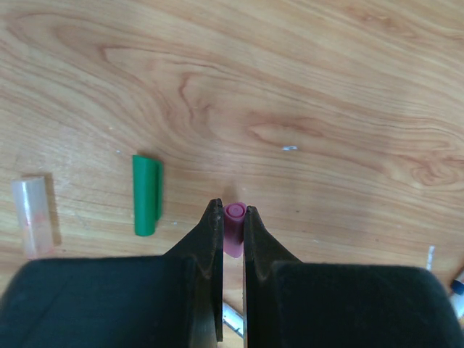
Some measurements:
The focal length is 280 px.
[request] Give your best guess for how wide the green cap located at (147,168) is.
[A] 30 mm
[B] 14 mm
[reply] [B]
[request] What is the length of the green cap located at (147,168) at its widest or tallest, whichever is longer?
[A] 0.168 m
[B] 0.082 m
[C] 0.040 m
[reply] [C]
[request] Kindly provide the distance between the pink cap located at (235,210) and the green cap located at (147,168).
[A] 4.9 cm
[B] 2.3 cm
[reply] [A]
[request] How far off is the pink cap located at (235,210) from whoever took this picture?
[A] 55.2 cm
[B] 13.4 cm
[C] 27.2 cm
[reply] [B]
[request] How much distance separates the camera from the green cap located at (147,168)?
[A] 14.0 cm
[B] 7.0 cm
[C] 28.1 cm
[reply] [A]
